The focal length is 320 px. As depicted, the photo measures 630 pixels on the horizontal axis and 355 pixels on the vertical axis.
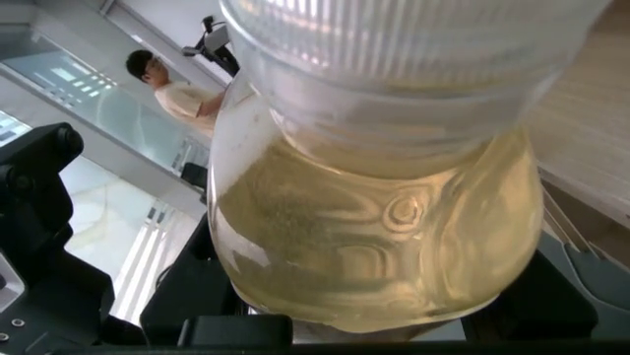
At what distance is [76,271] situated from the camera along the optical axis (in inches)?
10.27

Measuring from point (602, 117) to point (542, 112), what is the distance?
0.091 metres

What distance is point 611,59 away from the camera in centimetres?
51.6

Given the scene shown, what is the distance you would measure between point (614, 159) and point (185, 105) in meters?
2.371

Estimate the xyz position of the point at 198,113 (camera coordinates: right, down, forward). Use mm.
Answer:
(-835, -449, 2335)

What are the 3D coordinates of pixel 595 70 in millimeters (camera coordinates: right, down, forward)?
(465, -174, 529)

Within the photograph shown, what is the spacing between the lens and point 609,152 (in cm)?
44.2

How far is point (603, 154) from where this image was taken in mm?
447

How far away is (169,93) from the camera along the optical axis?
2319mm

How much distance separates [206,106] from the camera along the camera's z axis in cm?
234.4

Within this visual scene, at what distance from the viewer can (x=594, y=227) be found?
0.895 metres

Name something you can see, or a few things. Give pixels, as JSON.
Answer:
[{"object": "bottle", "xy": [374, 187]}]

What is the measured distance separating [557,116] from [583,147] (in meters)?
0.083

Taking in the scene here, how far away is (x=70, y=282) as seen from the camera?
255 millimetres
